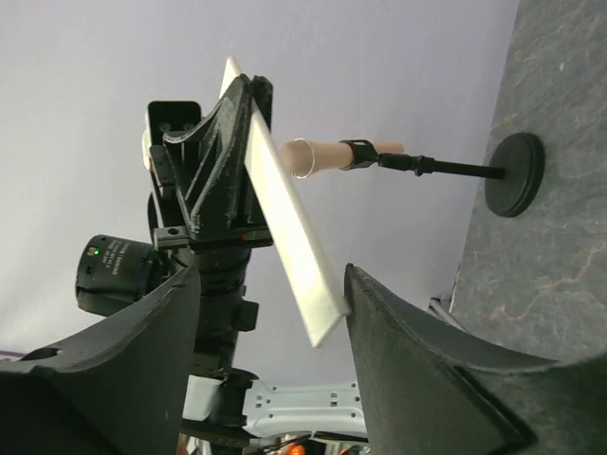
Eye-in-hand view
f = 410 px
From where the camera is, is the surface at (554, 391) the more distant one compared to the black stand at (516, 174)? no
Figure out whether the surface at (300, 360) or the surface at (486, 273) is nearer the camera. the surface at (486, 273)
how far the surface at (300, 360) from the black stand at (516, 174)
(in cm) 50.2 centimeters
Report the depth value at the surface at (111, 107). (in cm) 71.3 centimeters
